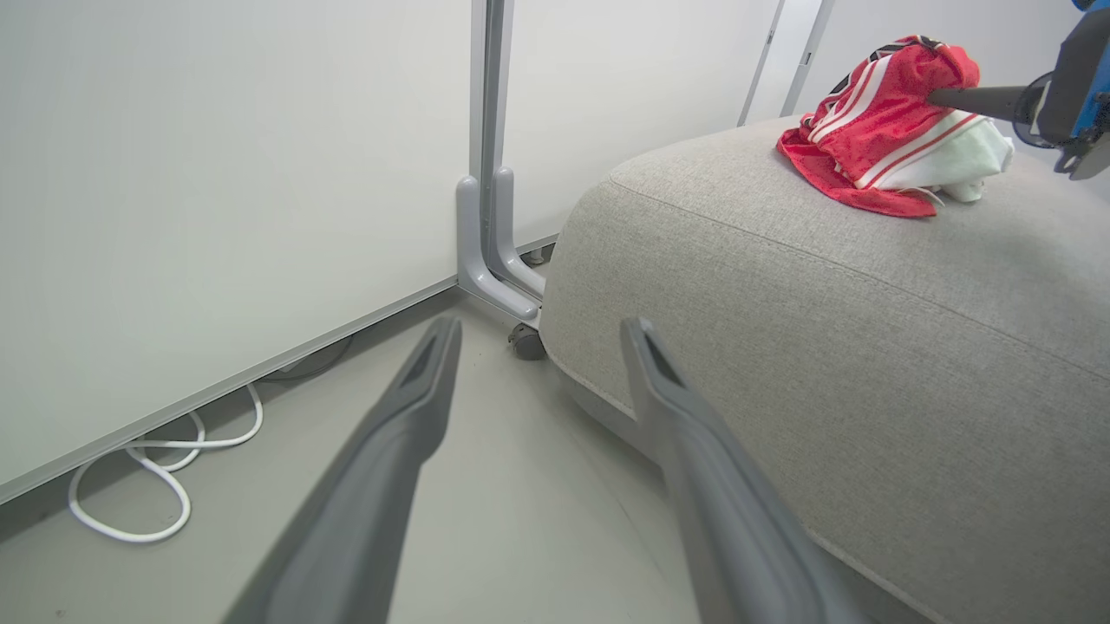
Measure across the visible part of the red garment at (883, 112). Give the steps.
Physical span ~ 14.6 cm
Opposite edges: (846, 203), (916, 35)
Span in pixels = sqrt((916 - 846)**2 + (203 - 35)**2) = 182 px
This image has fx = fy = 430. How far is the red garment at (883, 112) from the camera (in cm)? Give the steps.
Depth = focal length * physical span / span in pixels = 430 * 14.6 / 182 = 34.5 cm
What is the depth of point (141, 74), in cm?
31.0
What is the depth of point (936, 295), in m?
0.273
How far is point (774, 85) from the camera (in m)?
1.253
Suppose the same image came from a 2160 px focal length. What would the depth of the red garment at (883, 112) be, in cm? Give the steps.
Depth = focal length * physical span / span in pixels = 2160 * 14.6 / 182 = 173.3 cm
